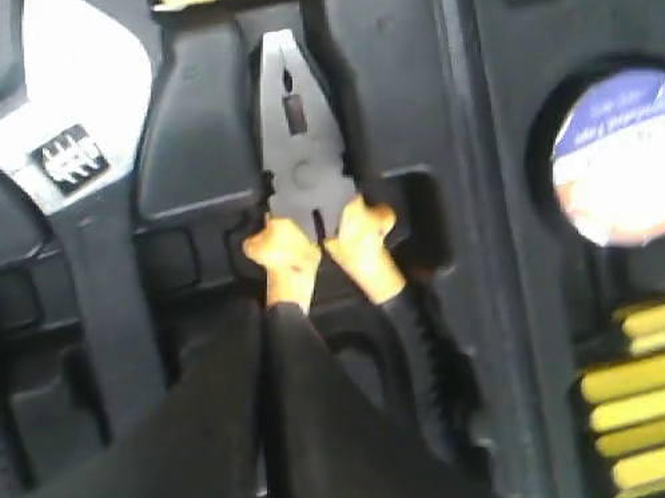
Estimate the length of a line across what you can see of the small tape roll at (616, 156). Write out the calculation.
True size ≈ 5.3 cm
Edge pixels: (612, 75), (612, 246)
Size in the image = 246 - 75 = 171 px
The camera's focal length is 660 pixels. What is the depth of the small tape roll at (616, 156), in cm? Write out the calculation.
Depth = focal length · true size / size in the image = 660 · 5.3 / 171 = 20.5 cm
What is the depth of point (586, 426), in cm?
22.5
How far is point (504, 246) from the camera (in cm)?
19.9
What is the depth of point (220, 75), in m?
0.177
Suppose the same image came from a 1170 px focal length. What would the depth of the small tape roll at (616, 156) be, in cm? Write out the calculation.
Depth = focal length · true size / size in the image = 1170 · 5.3 / 171 = 36.3 cm
